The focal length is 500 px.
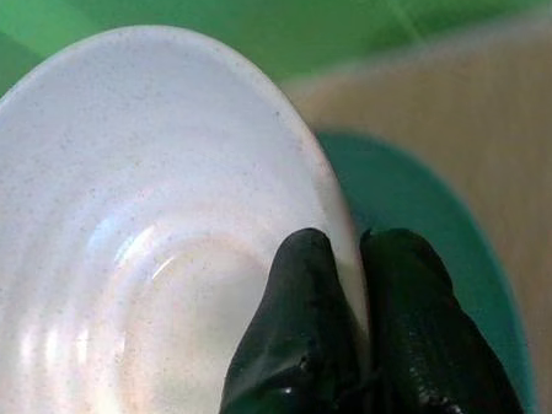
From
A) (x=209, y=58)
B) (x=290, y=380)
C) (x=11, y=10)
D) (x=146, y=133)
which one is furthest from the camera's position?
(x=11, y=10)

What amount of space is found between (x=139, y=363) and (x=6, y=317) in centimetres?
4.8

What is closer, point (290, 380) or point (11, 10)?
point (290, 380)

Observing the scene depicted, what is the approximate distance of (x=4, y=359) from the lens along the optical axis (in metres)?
0.17

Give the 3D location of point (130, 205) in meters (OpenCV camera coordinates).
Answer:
(-0.046, 0.000, 0.163)

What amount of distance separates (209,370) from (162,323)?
0.02 m

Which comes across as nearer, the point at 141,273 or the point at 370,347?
the point at 370,347

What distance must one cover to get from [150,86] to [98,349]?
88 millimetres

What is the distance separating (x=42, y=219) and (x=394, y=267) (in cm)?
13.0

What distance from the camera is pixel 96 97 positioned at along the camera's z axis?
14.2 centimetres

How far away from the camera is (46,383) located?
165 mm

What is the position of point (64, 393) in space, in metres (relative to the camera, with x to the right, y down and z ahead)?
(-0.067, 0.060, 0.164)

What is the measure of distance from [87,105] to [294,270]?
0.314 feet

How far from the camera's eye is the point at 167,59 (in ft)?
0.40

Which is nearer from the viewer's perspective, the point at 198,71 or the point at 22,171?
the point at 198,71

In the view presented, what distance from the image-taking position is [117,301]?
0.17m

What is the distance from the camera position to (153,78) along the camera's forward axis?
130 millimetres

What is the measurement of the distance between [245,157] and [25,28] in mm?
218

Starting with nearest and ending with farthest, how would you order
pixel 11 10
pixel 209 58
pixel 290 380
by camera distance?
1. pixel 290 380
2. pixel 209 58
3. pixel 11 10

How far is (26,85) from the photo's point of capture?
0.14 metres

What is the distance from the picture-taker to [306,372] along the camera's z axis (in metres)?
0.06

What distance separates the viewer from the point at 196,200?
151 mm

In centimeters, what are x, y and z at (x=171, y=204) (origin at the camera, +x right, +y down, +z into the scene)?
(-3.2, -0.1, 15.7)
